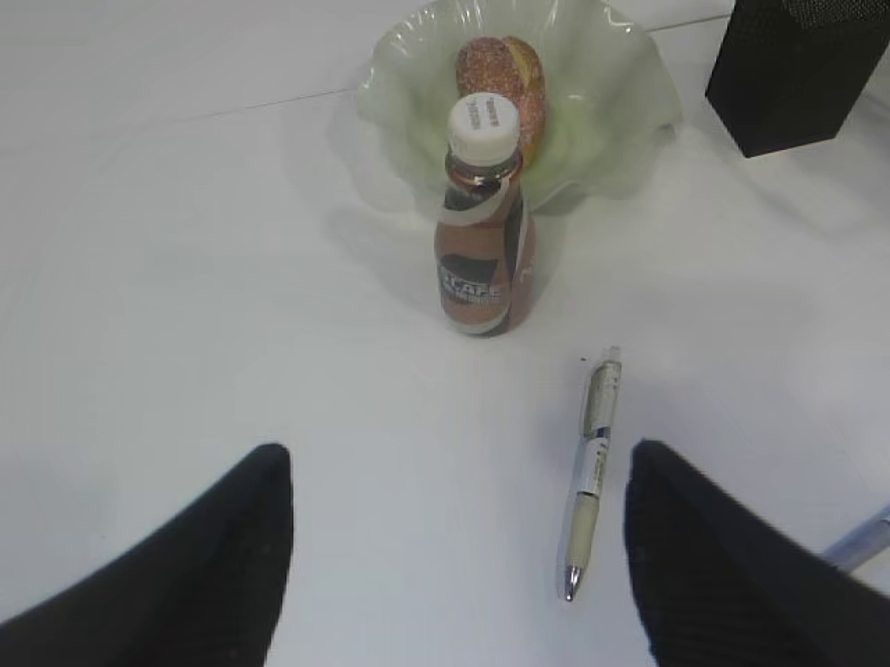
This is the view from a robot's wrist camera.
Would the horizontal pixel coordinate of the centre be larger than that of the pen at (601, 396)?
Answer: No
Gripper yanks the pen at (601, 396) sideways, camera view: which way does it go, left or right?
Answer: Left
